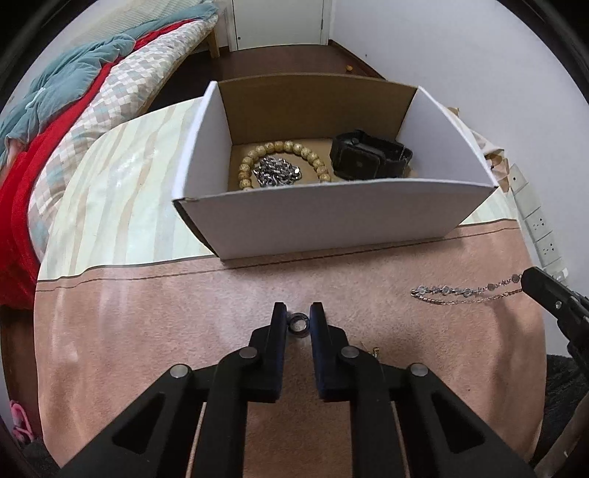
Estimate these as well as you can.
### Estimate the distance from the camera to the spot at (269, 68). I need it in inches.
Somewhere near 46.5 inches.

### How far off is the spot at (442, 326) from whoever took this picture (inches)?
5.2 inches from the camera.

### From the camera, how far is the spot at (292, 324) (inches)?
Roughly 5.2 inches from the viewpoint.

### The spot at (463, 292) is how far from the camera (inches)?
That's 5.6 inches.

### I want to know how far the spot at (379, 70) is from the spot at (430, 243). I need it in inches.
Around 60.2 inches.

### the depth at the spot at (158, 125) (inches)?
8.5 inches.

